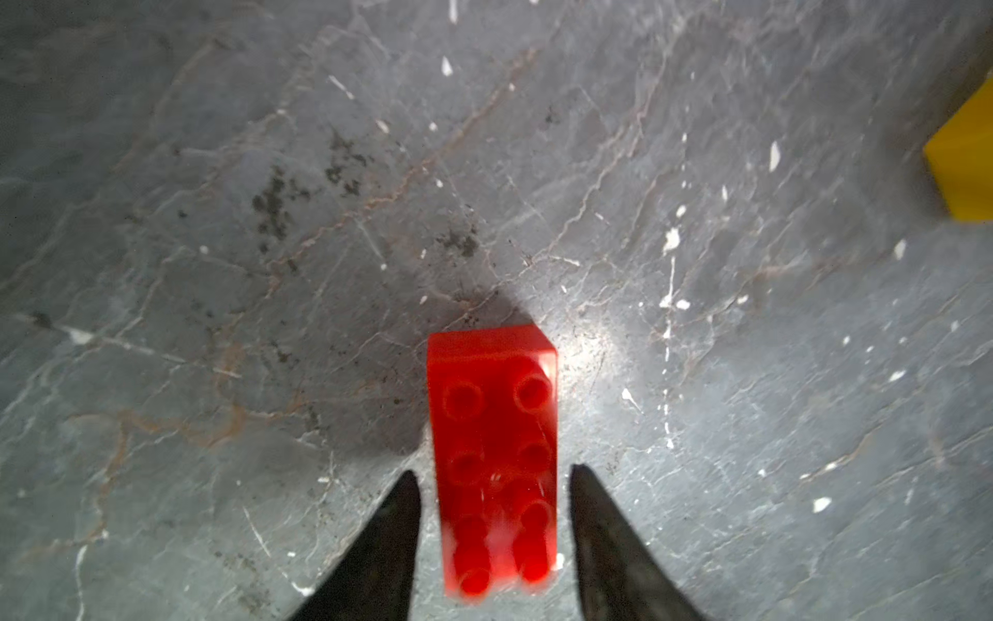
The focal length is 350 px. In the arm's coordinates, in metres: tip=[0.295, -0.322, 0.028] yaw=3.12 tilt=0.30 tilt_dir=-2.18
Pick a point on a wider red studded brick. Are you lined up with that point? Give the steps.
Wider red studded brick: at (491, 544)
Spot straight below the gripper: (495, 493)
Gap right in the image ~ -0.004 m
Gap up in the image ~ -0.002 m
Image right, in the arm's axes = (cos(yaw), sin(yaw)) = (cos(3.12), sin(3.12)) = (-1.000, 0.022)
Image up, in the arm's axes = (-sin(yaw), cos(yaw)) = (-0.022, -1.000)
Move = gap right * image right + gap up * image up = -0.004 * (-1.000, 0.022) + (-0.002) * (-0.022, -1.000) = (0.004, 0.002) m
New position = tip + move = (0.295, -0.322) + (0.004, 0.002) = (0.299, -0.320) m
Distance to move = sqrt(0.004**2 + 0.002**2) = 0.004 m
Lined up (within 0.02 m)? 0.004 < 0.02, so yes
